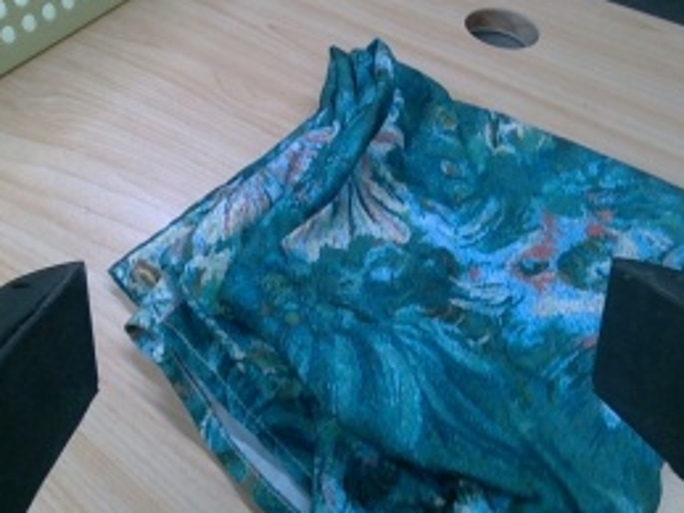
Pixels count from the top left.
Q: distance camera point (656, 104)
A: Approx. 362 mm
Q: I need the depth offset of point (497, 125) relative to point (96, 300), please.
A: Approx. 70 mm
Q: Say the depth of point (96, 128).
A: Approx. 297 mm
Q: Verify: point (69, 115) has smaller depth from the camera than point (677, 448). Return a boolean.
A: False
Q: Compute the depth of point (30, 411) in camera coordinates.
A: Approx. 69 mm
Q: Work out how far point (69, 115) is from point (30, 411).
A: Approx. 274 mm
